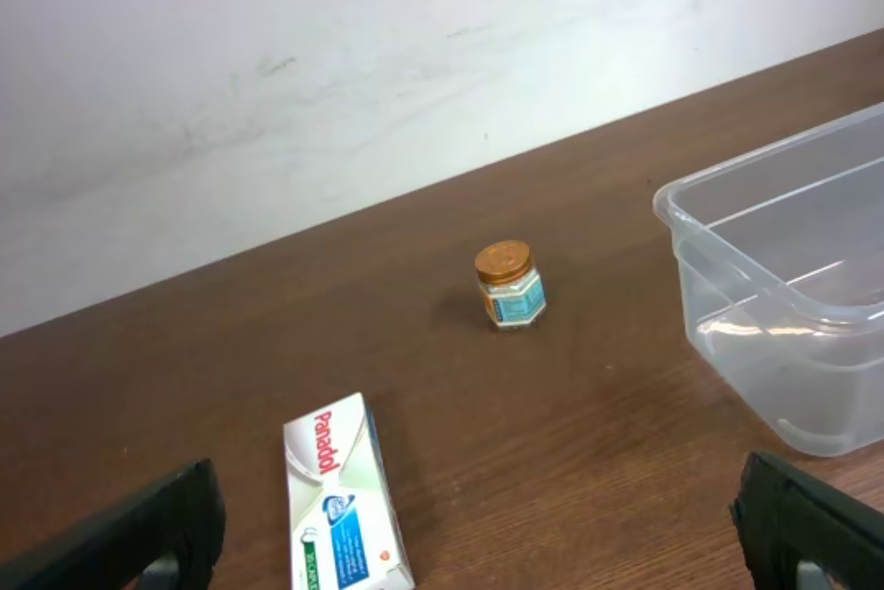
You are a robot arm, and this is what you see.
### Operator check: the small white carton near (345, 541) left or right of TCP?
Left

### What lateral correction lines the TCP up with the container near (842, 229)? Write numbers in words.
Right: twenty-two centimetres

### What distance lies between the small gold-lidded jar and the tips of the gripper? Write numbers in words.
Twenty-seven centimetres

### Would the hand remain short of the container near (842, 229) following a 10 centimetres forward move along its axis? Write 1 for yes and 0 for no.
1

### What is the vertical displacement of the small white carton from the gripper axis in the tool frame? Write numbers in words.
Down: fourteen centimetres

